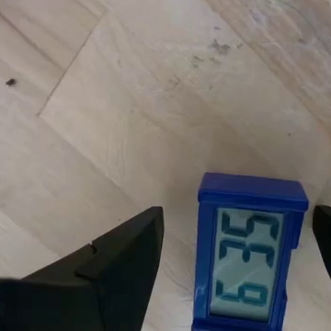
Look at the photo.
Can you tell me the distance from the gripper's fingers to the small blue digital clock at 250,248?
The gap is 0.017 m.

